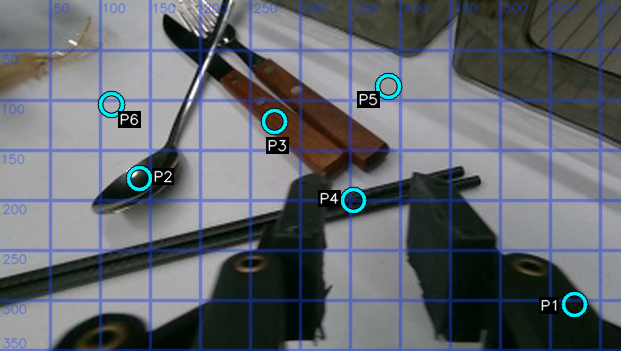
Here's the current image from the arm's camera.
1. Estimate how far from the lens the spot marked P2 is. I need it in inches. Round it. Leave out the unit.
7
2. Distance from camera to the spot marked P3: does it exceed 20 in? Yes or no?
no
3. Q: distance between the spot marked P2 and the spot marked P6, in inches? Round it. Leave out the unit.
3
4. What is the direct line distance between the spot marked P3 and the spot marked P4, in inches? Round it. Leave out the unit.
2
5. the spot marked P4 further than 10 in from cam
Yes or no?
no
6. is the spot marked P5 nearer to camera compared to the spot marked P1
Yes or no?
no
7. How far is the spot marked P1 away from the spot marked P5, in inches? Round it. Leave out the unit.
6
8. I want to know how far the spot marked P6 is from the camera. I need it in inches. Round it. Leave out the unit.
10
